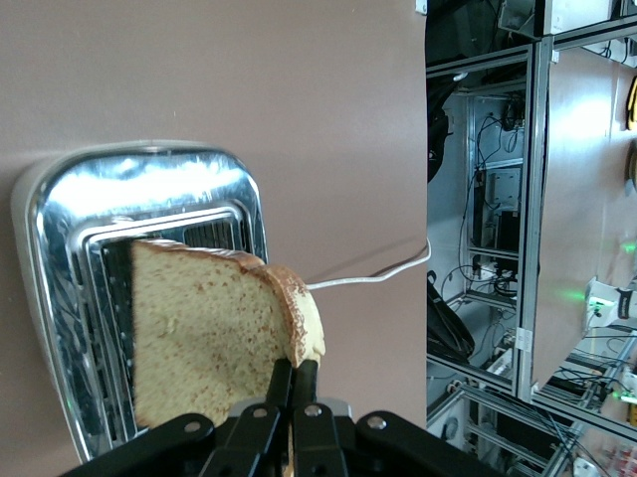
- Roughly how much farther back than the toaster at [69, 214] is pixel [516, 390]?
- ~46in.
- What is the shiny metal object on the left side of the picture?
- A toaster
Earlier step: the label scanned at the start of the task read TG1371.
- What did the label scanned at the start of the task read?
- The label read TG1371.
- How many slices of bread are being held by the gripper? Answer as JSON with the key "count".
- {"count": 1}
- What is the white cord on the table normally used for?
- Supplying electric power
